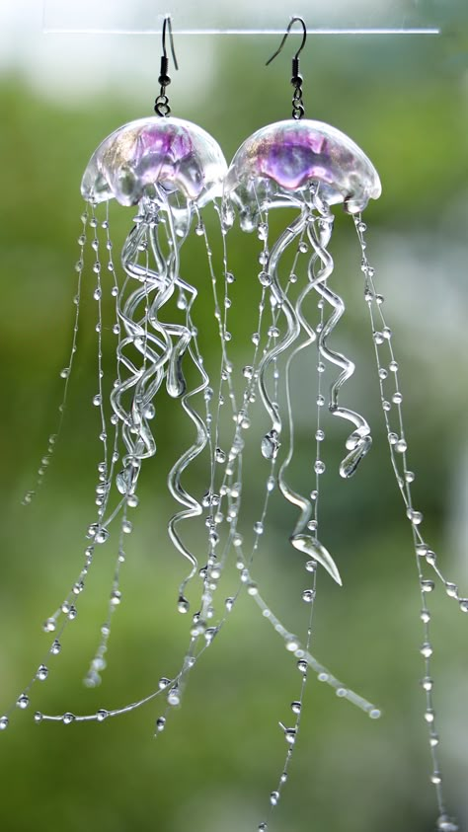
Tell me the actual length of the hook loop seen at column 295, row 68. (Unit: metres)
=> ~0.017 m
What length does the curly spiral tentacle seen at column 333, row 356 have? (Unit: metres)
=> ~0.045 m
Let me know the length of the jellyfish bell dome seen at column 299, row 168. (Unit: metres)
=> ~0.023 m
